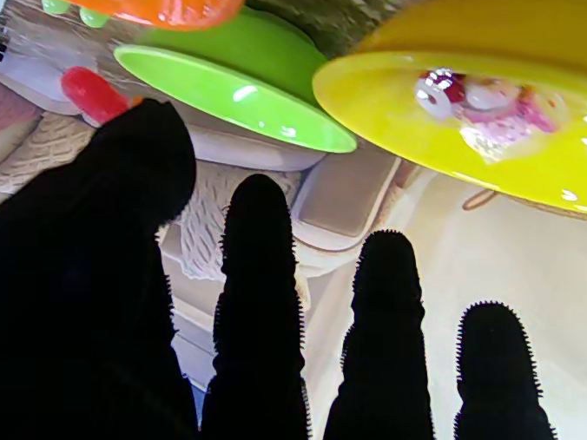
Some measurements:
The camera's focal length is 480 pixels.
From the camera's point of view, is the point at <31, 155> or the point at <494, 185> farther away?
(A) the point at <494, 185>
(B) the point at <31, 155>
B

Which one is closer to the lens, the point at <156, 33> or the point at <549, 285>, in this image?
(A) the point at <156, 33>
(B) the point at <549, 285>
A

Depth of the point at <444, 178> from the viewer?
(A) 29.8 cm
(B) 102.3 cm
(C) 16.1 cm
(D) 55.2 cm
D

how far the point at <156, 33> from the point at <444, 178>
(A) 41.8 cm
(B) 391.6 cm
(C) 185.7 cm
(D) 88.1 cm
A

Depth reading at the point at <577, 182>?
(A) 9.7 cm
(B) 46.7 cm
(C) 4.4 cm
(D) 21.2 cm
D

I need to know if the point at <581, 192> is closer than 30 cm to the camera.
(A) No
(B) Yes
B

